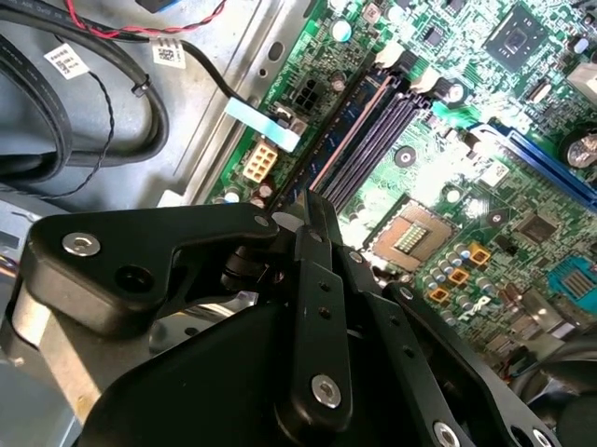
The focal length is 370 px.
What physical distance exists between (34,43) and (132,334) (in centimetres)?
17.2

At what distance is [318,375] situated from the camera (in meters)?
0.06

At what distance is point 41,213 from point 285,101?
120 mm

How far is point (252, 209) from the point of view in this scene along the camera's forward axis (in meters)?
0.12

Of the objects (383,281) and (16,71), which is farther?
(383,281)

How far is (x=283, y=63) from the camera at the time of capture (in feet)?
0.56

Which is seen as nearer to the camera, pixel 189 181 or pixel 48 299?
pixel 48 299

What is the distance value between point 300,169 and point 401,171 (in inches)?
2.31

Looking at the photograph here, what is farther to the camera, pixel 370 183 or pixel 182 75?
pixel 370 183

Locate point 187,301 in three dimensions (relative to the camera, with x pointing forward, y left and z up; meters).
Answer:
(0.097, 0.029, -0.021)

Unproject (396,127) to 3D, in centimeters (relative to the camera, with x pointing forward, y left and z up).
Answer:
(18.5, -5.0, 4.8)

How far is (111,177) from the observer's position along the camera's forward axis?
0.21 metres

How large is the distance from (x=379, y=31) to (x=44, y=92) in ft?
0.48

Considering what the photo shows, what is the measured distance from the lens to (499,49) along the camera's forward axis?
0.569 feet

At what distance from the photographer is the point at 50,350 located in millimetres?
66

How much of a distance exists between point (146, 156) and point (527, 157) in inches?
7.97

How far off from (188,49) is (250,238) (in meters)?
0.11

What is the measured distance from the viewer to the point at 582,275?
0.23 m

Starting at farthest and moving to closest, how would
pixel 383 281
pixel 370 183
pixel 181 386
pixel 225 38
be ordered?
1. pixel 383 281
2. pixel 370 183
3. pixel 225 38
4. pixel 181 386

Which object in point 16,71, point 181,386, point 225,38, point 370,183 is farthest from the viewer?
point 370,183

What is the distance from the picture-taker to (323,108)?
183 millimetres

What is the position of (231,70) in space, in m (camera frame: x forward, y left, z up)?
(0.185, 0.033, 0.077)

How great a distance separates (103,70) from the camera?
0.18 metres
